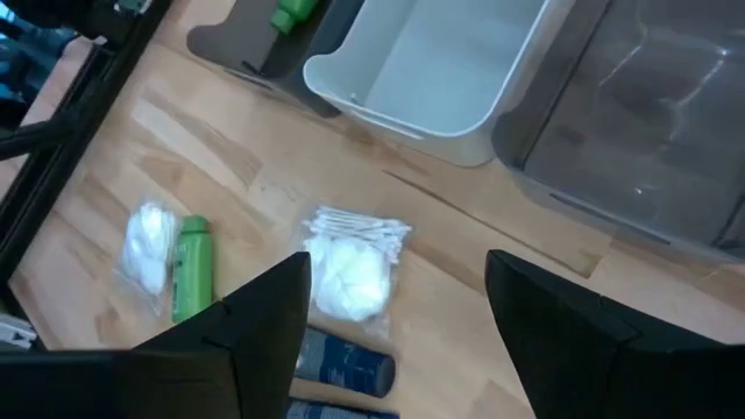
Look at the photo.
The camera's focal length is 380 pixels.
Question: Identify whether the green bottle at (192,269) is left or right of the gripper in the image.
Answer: left

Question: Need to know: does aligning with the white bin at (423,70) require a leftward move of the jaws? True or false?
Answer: false

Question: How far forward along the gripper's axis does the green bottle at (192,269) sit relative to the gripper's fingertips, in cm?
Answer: 20.2

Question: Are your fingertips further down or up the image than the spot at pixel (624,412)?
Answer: up

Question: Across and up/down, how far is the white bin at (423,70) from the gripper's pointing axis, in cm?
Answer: 3.2 right; 5.2 up

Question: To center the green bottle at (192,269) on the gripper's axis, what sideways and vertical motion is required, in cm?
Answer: 17.1 left; 11.4 down

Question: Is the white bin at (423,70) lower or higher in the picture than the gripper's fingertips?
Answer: higher

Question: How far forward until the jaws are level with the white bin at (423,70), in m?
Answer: 0.242

